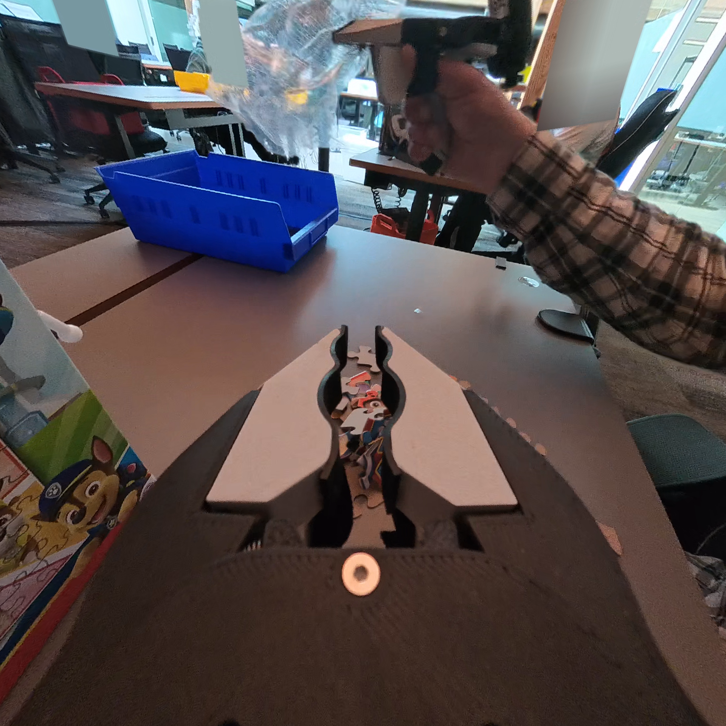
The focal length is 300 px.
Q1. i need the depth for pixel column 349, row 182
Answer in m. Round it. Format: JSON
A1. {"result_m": 3.7}

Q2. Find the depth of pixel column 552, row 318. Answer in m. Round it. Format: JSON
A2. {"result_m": 0.4}

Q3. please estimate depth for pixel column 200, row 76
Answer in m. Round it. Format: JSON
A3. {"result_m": 2.2}

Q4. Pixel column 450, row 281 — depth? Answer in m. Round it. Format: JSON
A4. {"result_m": 0.5}

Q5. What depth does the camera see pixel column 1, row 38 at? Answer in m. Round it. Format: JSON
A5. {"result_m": 2.2}

